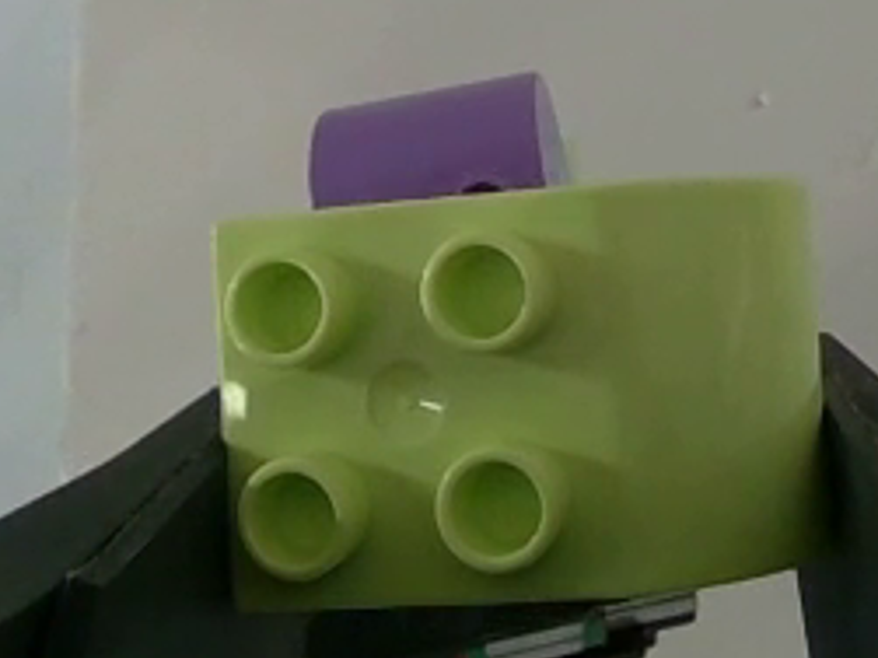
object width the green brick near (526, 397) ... 0.031 m
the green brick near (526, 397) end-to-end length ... 0.048 m
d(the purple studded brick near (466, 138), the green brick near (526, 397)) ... 0.105 m
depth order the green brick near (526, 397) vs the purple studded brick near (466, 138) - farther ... the purple studded brick
